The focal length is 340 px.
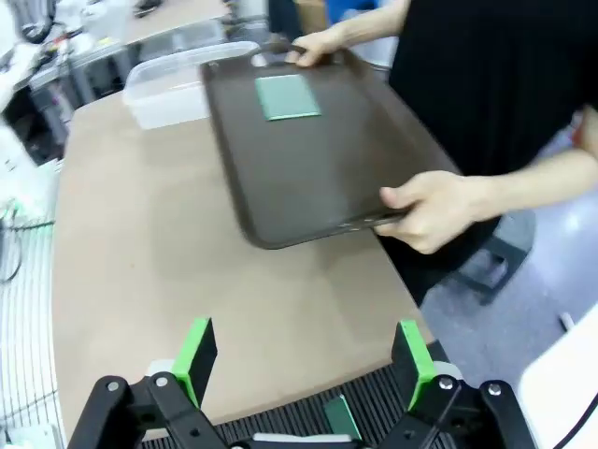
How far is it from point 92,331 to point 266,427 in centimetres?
32.1

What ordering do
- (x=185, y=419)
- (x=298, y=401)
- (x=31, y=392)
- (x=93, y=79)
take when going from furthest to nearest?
(x=93, y=79) > (x=31, y=392) > (x=298, y=401) > (x=185, y=419)

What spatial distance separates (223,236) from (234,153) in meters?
0.186

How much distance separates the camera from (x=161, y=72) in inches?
29.76

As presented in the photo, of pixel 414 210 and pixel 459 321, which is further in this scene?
pixel 459 321

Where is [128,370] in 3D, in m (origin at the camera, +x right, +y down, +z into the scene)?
(-0.258, 0.205, 0.433)

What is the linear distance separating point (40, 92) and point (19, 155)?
3.833 ft

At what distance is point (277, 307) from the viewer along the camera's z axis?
0.495 metres

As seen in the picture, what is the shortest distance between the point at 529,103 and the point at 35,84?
6.967 feet

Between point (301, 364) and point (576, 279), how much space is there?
74.30 inches

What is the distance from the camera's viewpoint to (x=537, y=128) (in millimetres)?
368

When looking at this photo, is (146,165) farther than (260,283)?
Yes

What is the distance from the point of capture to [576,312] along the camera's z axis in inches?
52.72

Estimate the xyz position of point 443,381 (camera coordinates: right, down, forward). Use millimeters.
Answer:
(46, 47, 94)

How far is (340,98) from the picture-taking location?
19.95 inches

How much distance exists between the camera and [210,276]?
20.56 inches

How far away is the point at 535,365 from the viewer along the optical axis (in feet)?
1.412

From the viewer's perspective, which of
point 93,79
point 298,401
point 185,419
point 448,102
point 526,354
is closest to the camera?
point 185,419

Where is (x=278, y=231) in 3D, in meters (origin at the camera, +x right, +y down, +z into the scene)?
(-0.022, -0.004, 0.357)

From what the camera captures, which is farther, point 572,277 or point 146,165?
point 572,277

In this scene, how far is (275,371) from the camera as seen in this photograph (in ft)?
1.450

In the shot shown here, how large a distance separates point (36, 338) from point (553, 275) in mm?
2203

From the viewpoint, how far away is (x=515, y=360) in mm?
1250
